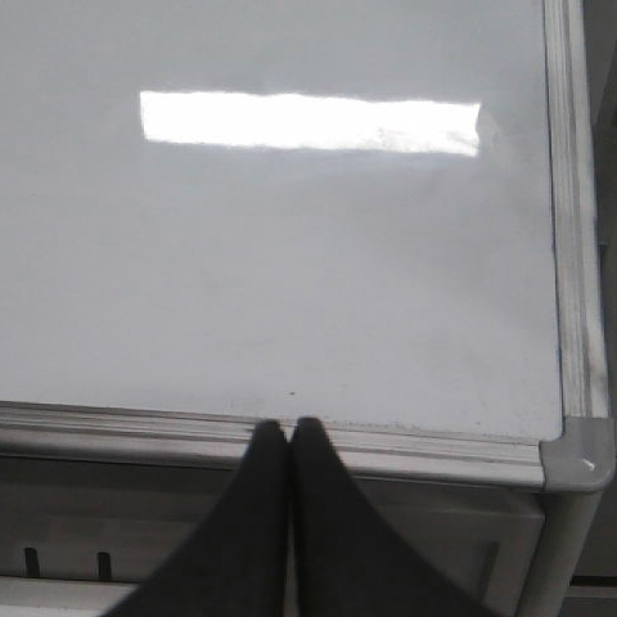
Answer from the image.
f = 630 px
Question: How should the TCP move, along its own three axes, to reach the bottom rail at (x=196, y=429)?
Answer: left by 0.038 m, down by 0.075 m, forward by 0.131 m

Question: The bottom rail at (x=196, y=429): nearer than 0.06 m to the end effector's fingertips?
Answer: no

